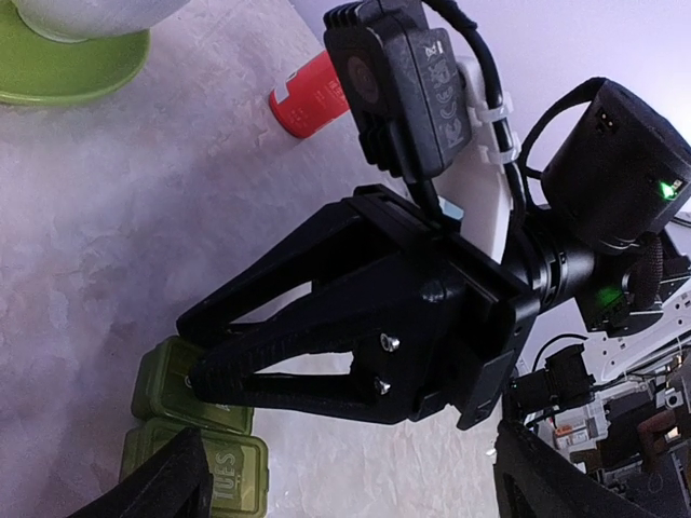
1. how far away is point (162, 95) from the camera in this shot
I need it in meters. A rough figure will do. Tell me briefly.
Roughly 0.19 m from the viewpoint.
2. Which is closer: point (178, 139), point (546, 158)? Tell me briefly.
Going with point (178, 139).
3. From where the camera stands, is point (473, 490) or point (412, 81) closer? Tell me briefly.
Point (412, 81).
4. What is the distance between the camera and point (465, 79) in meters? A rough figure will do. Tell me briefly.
About 0.09 m from the camera.
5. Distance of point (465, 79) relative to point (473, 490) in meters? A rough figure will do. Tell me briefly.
My estimate is 0.35 m.
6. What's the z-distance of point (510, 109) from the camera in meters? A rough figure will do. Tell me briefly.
Roughly 0.10 m.
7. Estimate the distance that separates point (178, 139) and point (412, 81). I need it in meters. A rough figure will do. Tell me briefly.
Somewhere around 0.15 m.
